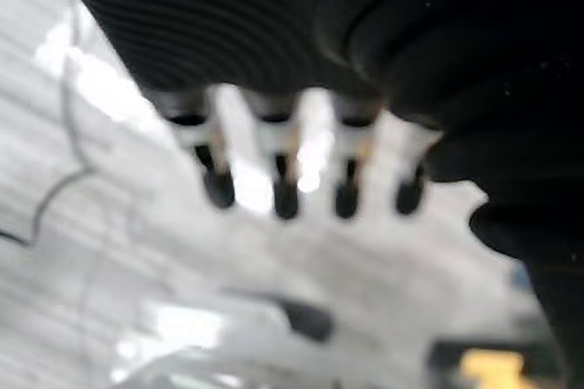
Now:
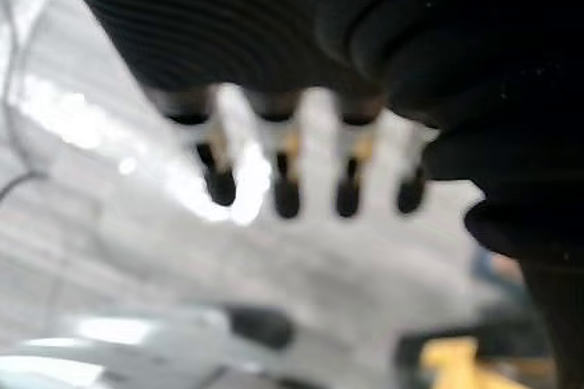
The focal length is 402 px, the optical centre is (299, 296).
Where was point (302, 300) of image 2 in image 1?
[343, 298]
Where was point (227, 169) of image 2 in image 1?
on the gripper
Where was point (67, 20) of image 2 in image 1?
hidden
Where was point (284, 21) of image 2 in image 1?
on the gripper
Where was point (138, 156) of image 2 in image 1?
hidden
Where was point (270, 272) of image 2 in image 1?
[314, 268]
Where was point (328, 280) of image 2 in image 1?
[370, 279]
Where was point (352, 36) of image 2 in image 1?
on the gripper
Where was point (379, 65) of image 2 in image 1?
on the gripper
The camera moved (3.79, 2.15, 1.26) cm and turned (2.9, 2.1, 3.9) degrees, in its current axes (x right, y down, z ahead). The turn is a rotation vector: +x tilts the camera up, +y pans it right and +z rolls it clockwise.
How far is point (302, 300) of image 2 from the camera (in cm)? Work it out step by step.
Same point in image 1: (343, 298)
Lens distortion: small
Corrected for the turn = (343, 298) rotated by (-2.9, -2.1, -3.9) degrees = (329, 316)
Parallax in x = 329 - 302 = 27 px
Pixels from centre = 329 - 299 = 30 px
Depth = (focal length × move right - pixels from centre × move ahead) / parallax = (402 × 3.79 - 30 × 1.26) / 27 = (1523.58 - 37.8) / 27 = 1485.78 / 27 = 55.0 cm
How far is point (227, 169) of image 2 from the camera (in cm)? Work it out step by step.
Same point in image 1: it moves with the camera, so can't triangulate
Estimated depth ≈ 17.9 cm
